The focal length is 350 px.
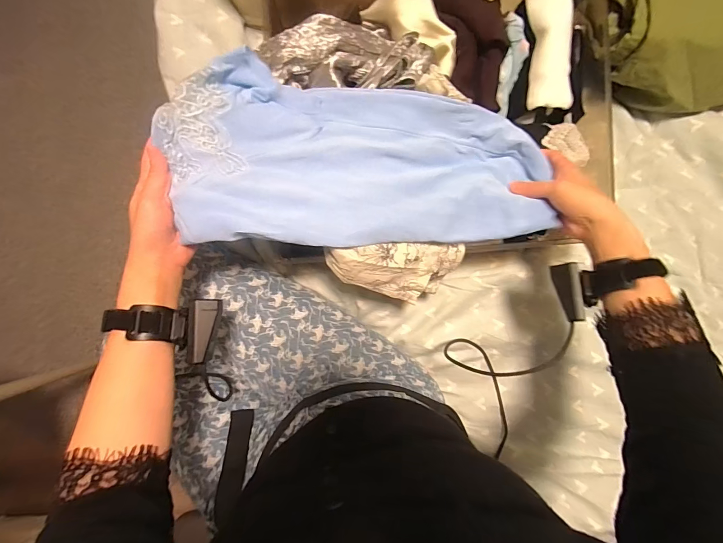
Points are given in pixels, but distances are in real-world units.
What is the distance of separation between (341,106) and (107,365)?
0.364 meters

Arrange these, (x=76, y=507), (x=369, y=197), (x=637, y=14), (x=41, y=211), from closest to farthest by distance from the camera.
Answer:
(x=76, y=507), (x=369, y=197), (x=637, y=14), (x=41, y=211)

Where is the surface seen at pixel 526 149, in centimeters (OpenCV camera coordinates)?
(21.1, -15.5, 44.9)

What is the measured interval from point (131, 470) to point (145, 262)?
0.613ft

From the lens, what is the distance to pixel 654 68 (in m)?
0.488

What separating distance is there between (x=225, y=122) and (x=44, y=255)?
1.365 metres

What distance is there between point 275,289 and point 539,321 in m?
0.422

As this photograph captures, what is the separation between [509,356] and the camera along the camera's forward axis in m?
0.588

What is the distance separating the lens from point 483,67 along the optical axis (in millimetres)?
484

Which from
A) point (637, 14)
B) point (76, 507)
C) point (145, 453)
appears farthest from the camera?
point (637, 14)

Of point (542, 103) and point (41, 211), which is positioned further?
point (41, 211)

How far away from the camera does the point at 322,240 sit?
39.8cm

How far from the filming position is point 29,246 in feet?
4.098

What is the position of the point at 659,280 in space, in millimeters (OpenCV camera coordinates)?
(301, 9, 357)

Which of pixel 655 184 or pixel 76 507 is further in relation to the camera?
pixel 655 184

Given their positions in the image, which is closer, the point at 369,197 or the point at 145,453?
the point at 145,453

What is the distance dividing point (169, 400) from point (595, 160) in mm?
607

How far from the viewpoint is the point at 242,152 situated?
0.376m

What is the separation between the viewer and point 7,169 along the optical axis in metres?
1.208

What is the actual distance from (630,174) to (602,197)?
0.295 m

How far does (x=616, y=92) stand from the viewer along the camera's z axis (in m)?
0.573

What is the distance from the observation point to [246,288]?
0.515 m

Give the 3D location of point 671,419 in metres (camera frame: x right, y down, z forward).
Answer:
(0.261, 0.125, 0.297)
